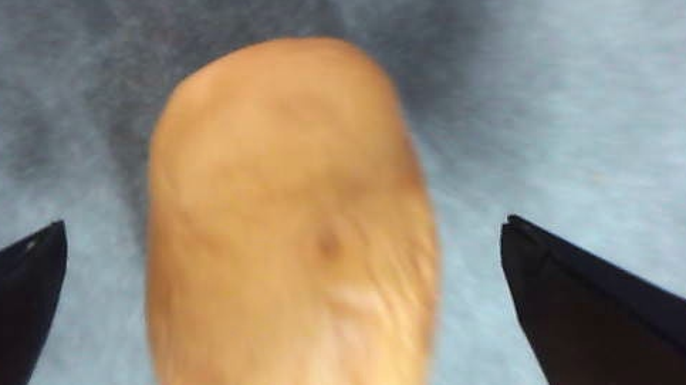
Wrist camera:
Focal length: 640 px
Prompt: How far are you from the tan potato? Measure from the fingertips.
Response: 25 mm.

